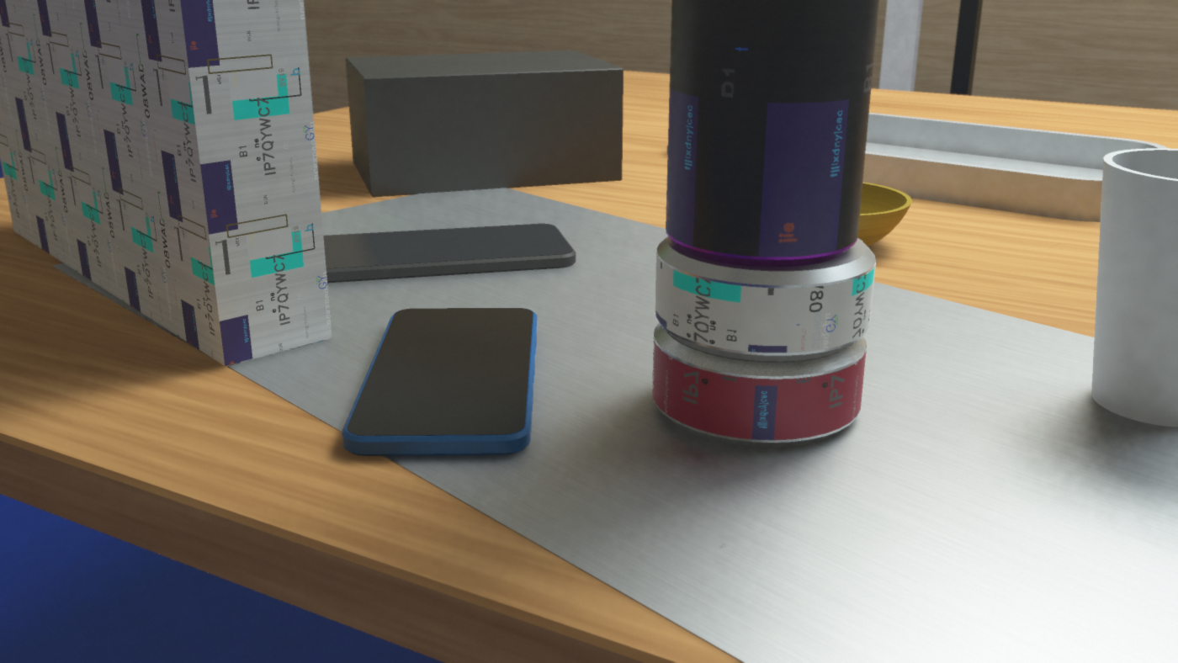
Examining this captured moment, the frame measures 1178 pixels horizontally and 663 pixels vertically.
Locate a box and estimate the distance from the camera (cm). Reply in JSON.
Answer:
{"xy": [484, 121], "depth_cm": 80.6}

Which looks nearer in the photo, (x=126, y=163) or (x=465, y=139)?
(x=126, y=163)

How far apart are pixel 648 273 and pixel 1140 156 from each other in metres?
0.262

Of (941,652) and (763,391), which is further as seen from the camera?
(763,391)

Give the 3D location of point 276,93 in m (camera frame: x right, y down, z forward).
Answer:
(-0.135, -0.103, 0.477)

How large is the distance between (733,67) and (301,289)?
0.236 m

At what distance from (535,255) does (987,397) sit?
269mm

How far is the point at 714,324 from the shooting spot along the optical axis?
40.7cm

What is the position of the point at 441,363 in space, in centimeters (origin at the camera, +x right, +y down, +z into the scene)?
(-6.4, 1.4, 47.8)

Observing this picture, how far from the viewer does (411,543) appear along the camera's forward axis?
0.356 m

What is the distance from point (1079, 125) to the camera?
42.85 inches

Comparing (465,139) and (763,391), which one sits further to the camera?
(465,139)

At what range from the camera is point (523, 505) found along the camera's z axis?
1.243 ft

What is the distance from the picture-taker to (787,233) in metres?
0.393

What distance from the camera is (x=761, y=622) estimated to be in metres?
0.316

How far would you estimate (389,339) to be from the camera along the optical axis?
0.505 metres

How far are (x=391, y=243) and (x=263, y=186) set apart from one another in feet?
0.568

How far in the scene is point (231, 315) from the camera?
1.608 ft
